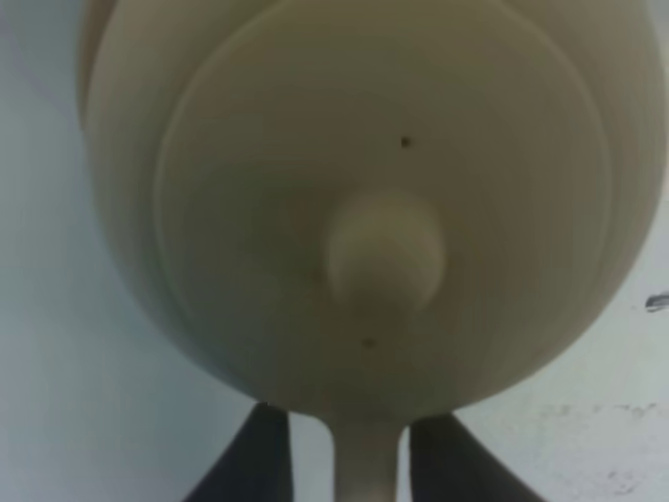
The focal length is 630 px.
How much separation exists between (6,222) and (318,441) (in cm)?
9.9

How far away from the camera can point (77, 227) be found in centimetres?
15.2

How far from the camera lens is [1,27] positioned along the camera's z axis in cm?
13.3

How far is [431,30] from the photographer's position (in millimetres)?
74

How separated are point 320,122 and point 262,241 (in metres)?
0.017

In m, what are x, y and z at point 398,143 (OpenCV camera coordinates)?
(0.007, -0.014, 0.078)

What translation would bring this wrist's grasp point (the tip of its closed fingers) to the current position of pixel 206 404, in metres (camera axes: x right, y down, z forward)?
(-0.040, 0.011, 0.050)

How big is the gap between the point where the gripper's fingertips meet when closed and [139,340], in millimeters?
69

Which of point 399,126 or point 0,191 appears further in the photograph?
point 0,191

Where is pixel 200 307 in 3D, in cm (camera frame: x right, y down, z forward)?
(-2.0, 0.7, 8.9)

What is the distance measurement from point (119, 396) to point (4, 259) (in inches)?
1.82

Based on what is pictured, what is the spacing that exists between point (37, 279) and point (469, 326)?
0.377 feet

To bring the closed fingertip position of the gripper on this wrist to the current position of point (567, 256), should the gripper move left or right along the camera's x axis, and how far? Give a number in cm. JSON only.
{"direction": "right", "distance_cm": 2.7}

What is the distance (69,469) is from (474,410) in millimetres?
115

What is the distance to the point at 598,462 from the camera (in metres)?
0.186

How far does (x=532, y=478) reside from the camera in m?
0.187

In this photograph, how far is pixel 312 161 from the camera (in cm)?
7.9

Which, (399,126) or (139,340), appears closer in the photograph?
(399,126)

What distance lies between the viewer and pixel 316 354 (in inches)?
3.55

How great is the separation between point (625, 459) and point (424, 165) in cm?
14.7

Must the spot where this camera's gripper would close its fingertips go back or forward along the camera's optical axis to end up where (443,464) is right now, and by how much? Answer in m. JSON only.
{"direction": "back", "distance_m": 0.031}

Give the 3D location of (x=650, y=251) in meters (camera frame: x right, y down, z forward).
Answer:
(0.077, -0.001, 0.158)

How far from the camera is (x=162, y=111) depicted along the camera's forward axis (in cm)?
8.0

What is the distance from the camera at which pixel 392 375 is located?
92 mm
